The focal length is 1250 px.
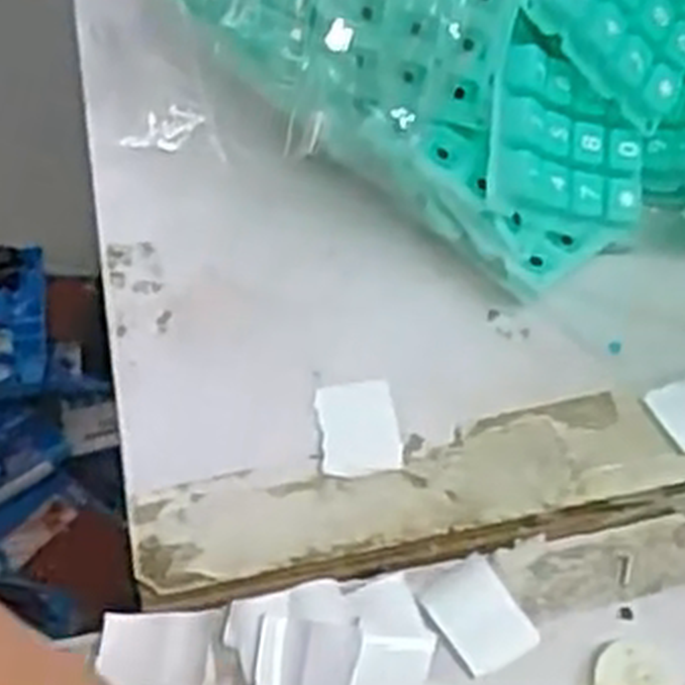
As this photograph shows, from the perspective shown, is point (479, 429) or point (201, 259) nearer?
point (479, 429)

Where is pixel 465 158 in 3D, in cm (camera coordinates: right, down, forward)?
(3.4, -5.1, 34.7)

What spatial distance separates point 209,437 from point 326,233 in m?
0.074

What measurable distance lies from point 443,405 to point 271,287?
0.066 meters

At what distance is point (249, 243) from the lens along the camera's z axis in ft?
1.237

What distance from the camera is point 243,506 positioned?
13.11 inches

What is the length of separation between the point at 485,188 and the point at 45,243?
0.836 metres

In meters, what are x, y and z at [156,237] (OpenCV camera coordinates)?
(-0.056, -0.032, 0.381)

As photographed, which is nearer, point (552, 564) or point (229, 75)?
point (552, 564)

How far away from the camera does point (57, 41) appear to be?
962 mm

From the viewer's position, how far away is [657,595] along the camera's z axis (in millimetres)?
327

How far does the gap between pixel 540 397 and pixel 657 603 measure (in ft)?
0.204

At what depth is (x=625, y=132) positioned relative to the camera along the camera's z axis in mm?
356

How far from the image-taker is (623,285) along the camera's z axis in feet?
1.175

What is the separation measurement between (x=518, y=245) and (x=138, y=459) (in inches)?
4.71

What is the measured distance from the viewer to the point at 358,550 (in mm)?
327

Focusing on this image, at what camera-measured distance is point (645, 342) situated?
35.1 centimetres

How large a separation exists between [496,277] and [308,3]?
0.304ft

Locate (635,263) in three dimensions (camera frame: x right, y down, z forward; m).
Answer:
(0.086, -0.023, 0.362)

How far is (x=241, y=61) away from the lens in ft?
1.194
